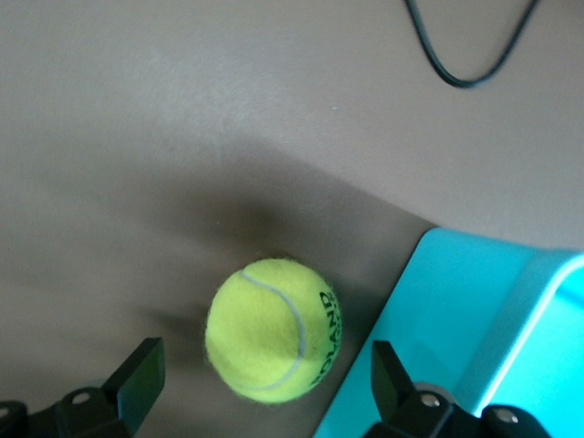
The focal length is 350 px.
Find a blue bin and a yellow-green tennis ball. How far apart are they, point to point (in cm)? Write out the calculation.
Blue bin: at (481, 319), depth ≈ 14.0 cm
Yellow-green tennis ball: at (272, 335), depth ≈ 14.7 cm
Difference in the image plane ≈ 8.4 cm
Depth difference = 14.7 − 14.0 = 0.7 cm
Distance = √(difference in the image plane² + depth difference²) = √(8.4² + 0.7²) = 8.4 cm
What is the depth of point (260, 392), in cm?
15.3
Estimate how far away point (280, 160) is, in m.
0.20
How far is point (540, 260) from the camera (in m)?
0.13
